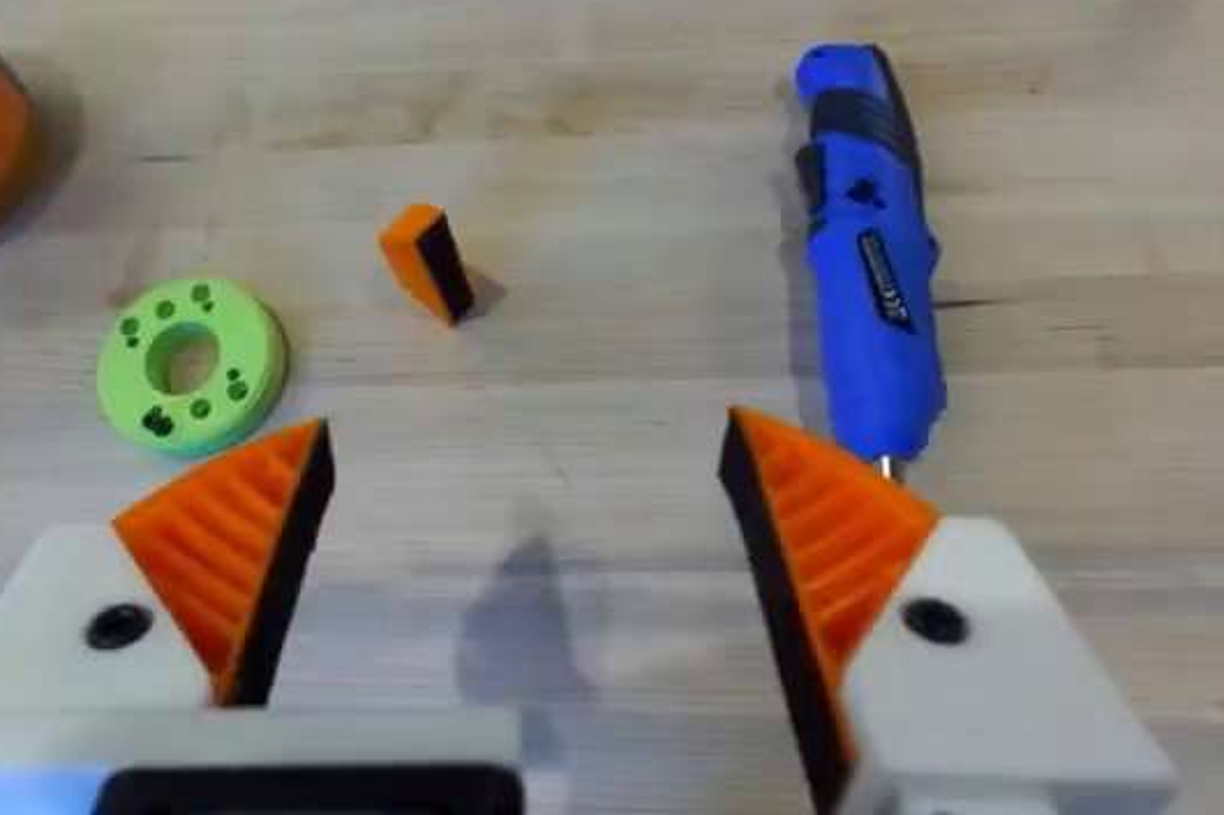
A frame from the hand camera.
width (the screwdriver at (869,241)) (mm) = 55
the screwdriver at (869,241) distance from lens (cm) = 36.5
